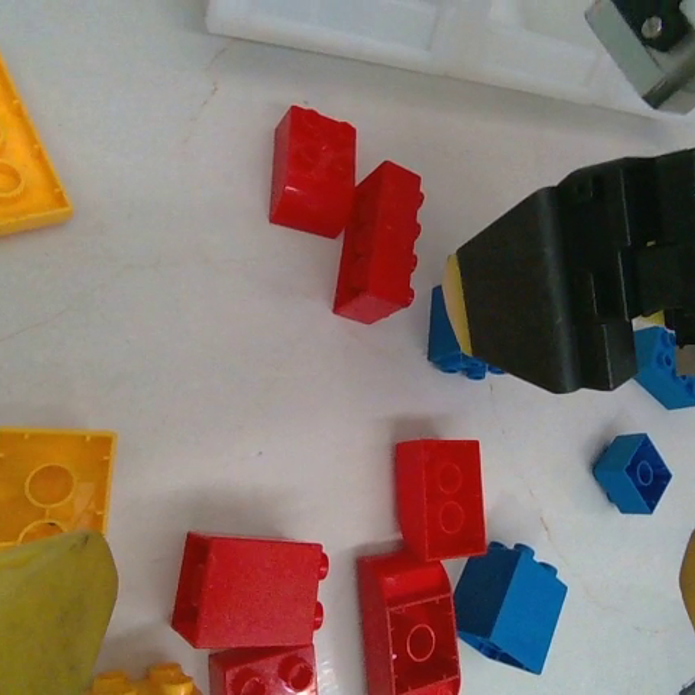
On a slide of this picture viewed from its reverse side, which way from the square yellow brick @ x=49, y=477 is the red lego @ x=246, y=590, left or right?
left

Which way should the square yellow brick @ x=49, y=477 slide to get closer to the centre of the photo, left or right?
right

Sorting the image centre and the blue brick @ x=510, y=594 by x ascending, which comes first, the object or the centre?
the centre

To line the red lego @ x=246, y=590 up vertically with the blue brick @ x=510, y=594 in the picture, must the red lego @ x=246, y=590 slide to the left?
no

